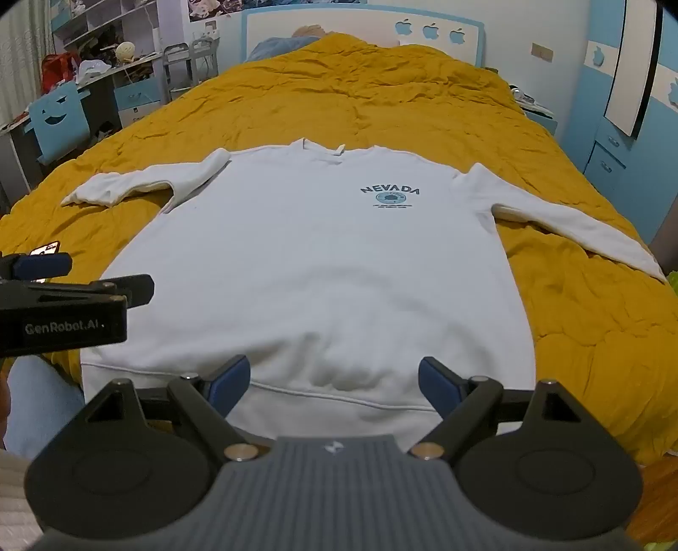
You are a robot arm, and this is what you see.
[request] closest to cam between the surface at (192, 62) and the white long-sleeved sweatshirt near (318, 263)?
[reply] white long-sleeved sweatshirt near (318, 263)
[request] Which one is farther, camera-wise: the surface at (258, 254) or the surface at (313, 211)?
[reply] surface at (313, 211)
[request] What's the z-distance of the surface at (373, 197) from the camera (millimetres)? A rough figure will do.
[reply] 490
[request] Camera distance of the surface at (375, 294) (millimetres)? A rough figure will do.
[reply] 318
